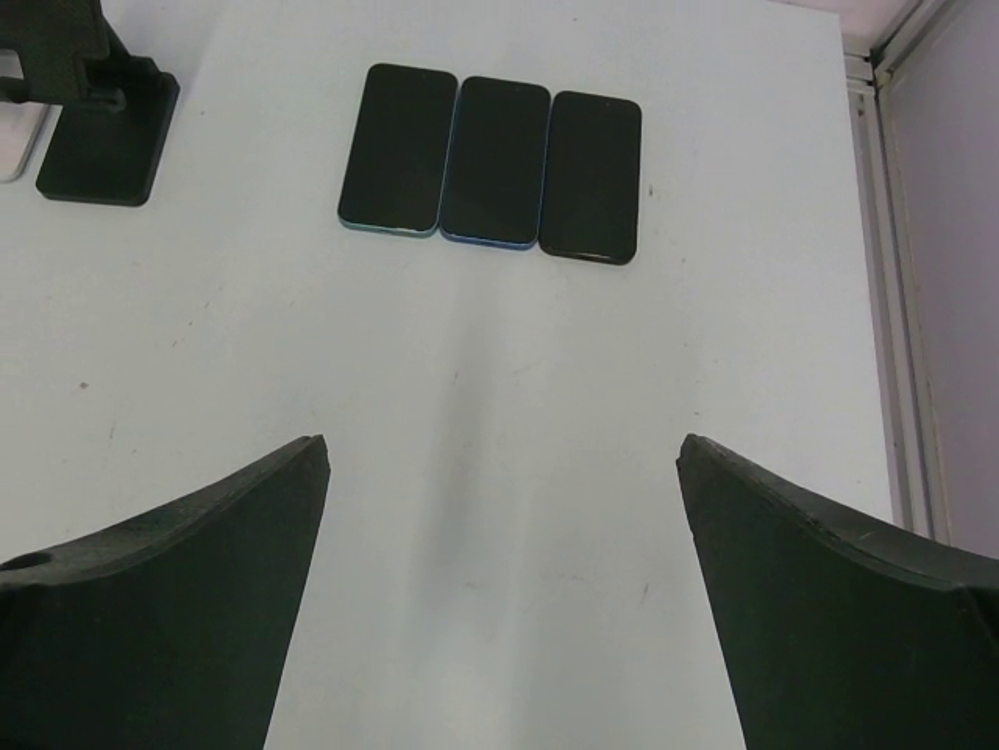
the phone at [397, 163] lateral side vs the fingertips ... left
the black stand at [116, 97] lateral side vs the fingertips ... left
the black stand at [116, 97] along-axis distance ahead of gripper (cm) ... 28.8
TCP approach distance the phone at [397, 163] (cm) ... 31.5
